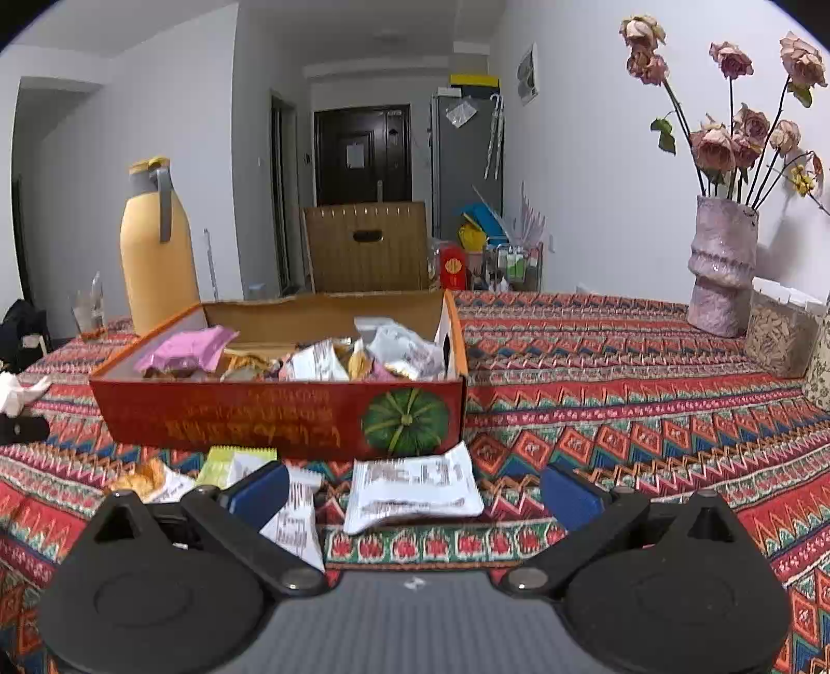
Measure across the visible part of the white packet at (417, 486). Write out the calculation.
Actual size ≈ 7.9 cm
Endpoints: (349, 497), (474, 478)
Size in pixels = √((474 − 349)² + (497 − 478)²) = 126 px
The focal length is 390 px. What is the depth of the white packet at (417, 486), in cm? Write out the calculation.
Depth = focal length × actual size ÷ size in pixels = 390 × 7.9 ÷ 126 = 24.5 cm
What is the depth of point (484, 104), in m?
2.420
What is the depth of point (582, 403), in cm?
34.1
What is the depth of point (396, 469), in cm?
24.2
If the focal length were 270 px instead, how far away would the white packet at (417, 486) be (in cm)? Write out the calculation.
Depth = focal length × actual size ÷ size in pixels = 270 × 7.9 ÷ 126 = 16.9 cm
